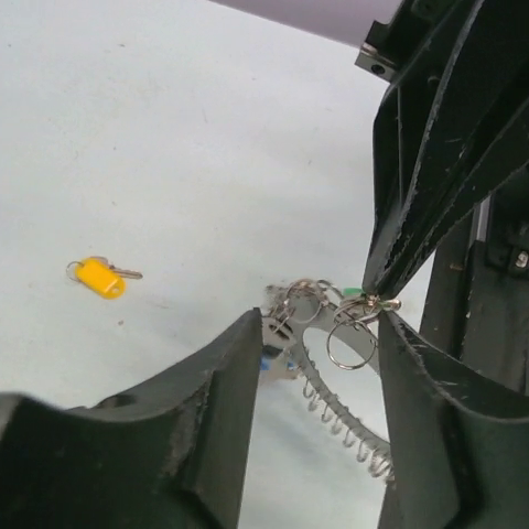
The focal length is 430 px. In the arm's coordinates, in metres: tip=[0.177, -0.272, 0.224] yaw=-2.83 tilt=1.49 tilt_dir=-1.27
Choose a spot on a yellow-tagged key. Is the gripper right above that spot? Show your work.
Yellow-tagged key: at (93, 272)
Going straight down, the gripper lands at: (283, 452)
Gap right in the image ≈ -0.173 m
Gap up in the image ≈ 0.141 m
Image right, in the arm's axes = (cos(yaw), sin(yaw)) = (cos(-2.83), sin(-2.83)) = (-0.952, -0.307)
Image up, in the arm's axes = (-sin(yaw), cos(yaw)) = (0.307, -0.952)
Move = gap right * image right + gap up * image up = -0.173 * (-0.952, -0.307) + 0.141 * (0.307, -0.952) = (0.208, -0.081) m
Goal = tip + move = (0.177, -0.272) + (0.208, -0.081) = (0.385, -0.353) m
Length of the move = sqrt(0.208^2 + (-0.081)^2) = 0.223 m
Lined up (within 0.02 m)? 0.223 >= 0.02, so no
